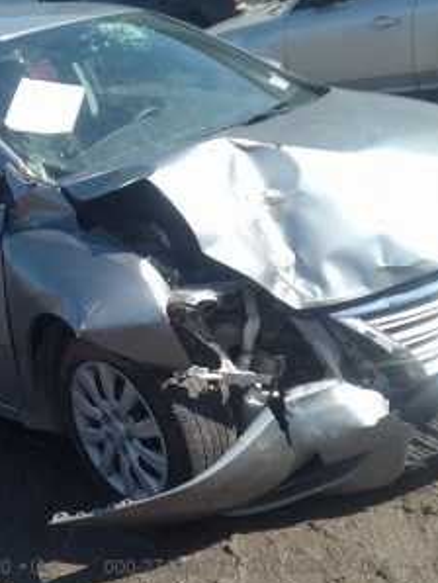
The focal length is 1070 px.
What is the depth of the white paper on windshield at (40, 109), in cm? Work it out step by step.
Opposite edges: (9, 106), (81, 106)
Real size ≈ 28.6 cm
Apparent size = 81 - 9 = 72 px
Distance = focal length · real size / apparent size = 1070 · 28.6 / 72 = 425.0 cm
